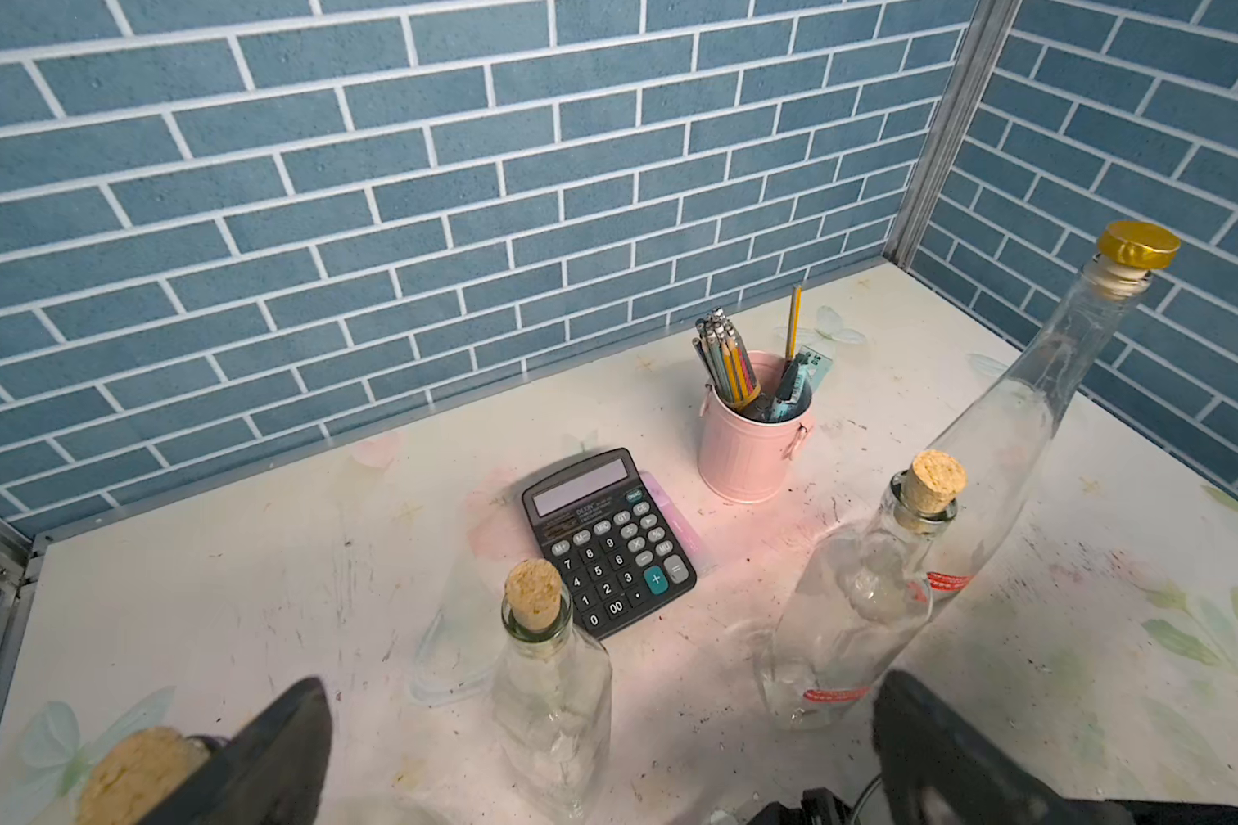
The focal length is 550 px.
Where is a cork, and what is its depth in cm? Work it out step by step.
Location: (534, 584)
Edge pixels: (521, 563), (550, 624)
Size in the image = √((550 - 521)² + (624 - 563)²) = 68 px
True size ≈ 2.7 cm
Depth = focal length · true size / size in the image = 550 · 2.7 / 68 = 21.8 cm
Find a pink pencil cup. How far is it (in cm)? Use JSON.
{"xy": [747, 451], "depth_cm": 51.8}
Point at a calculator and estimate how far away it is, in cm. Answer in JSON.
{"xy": [599, 526], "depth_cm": 51.6}
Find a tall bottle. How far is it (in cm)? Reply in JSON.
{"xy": [998, 438], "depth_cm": 34.3}
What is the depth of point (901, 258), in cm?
86.8
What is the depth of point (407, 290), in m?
0.574
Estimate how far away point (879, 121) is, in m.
0.720
